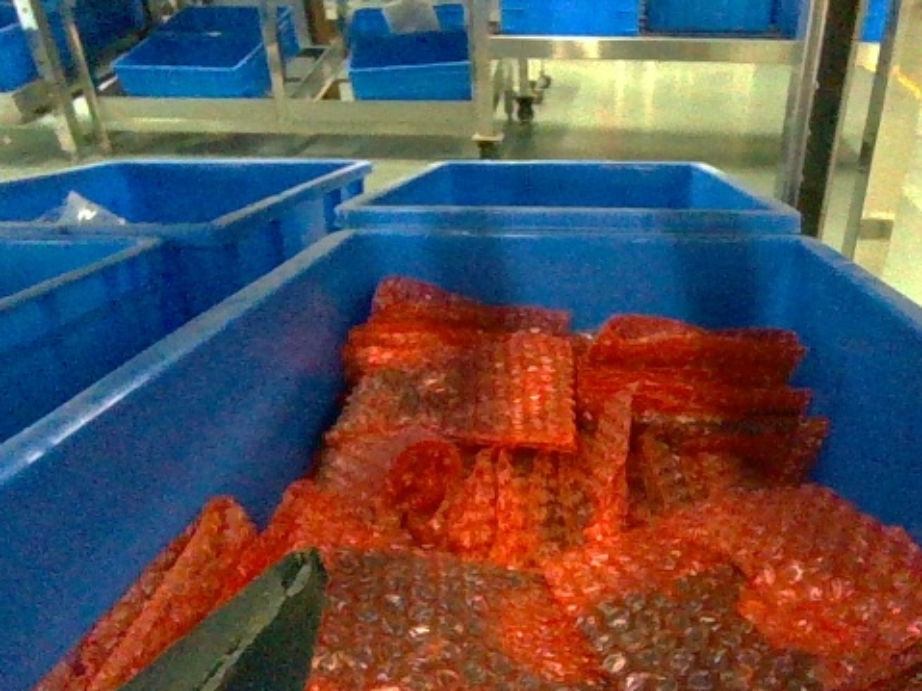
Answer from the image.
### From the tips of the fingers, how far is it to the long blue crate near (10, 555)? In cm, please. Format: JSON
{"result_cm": 20.0}

